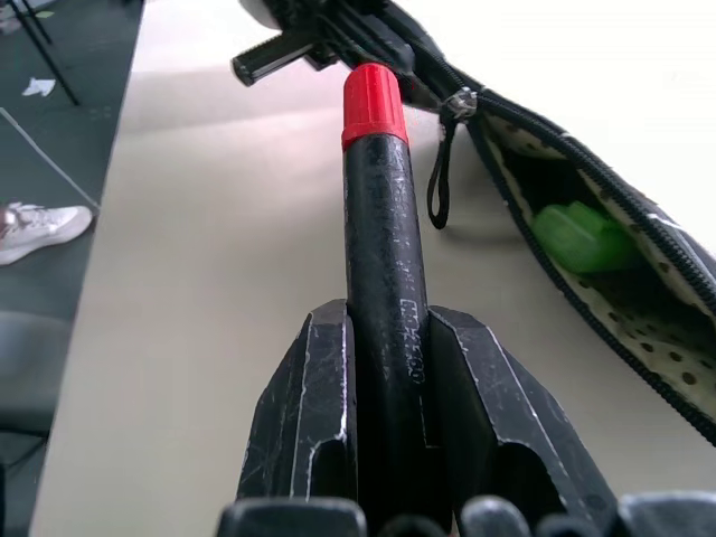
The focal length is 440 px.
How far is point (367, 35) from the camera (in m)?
0.181
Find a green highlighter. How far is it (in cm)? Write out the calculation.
Pixel: (582, 237)
Endpoints: (561, 264), (607, 218)
Size in the image = √((607 - 561)² + (264 - 218)²) = 65 px
Physical size ≈ 2.4 cm
Distance = focal length · physical size / size in the image = 440 · 2.4 / 65 = 16.2 cm
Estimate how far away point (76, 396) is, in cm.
18.8
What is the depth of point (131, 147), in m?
0.285
